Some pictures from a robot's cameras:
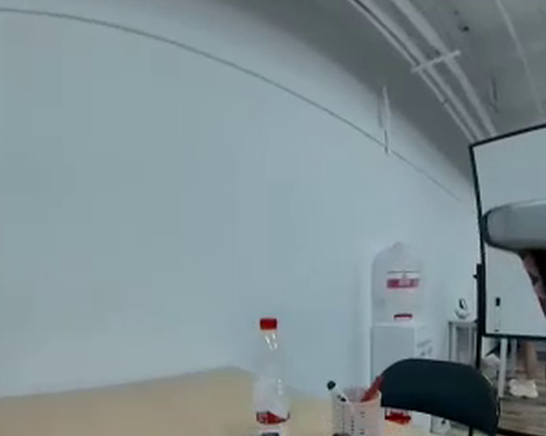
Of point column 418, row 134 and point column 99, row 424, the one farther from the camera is point column 418, row 134.
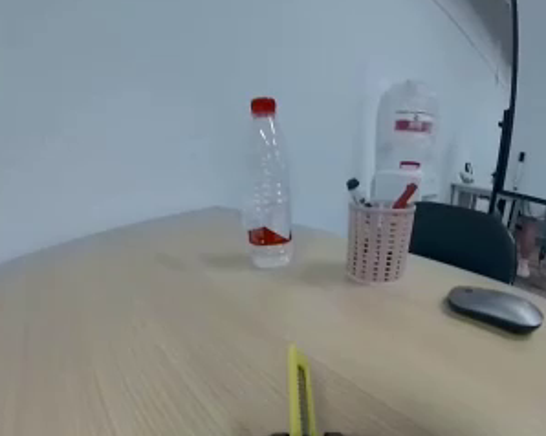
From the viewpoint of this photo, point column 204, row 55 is eighty-five centimetres away.
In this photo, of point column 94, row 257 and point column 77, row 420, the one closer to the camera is point column 77, row 420.
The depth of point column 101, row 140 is seventy centimetres.
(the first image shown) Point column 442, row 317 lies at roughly two hundred fourteen centimetres from the camera.
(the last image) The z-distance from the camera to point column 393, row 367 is eighteen centimetres.
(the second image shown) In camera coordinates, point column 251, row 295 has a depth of thirty-one centimetres.
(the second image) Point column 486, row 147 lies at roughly two hundred eighty-seven centimetres from the camera.
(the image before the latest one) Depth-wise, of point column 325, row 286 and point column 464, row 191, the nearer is point column 325, row 286.
